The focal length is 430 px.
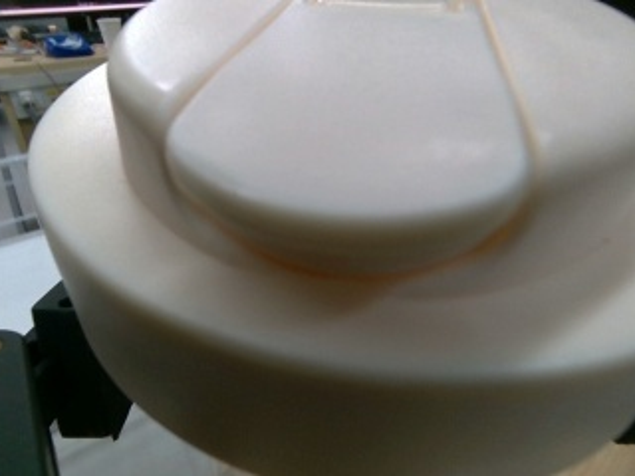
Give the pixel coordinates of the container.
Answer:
[370, 227]

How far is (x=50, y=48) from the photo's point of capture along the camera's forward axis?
129.7 cm

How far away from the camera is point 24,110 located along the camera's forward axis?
122.9 centimetres

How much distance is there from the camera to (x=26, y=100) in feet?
4.007

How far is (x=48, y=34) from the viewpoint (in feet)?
4.658
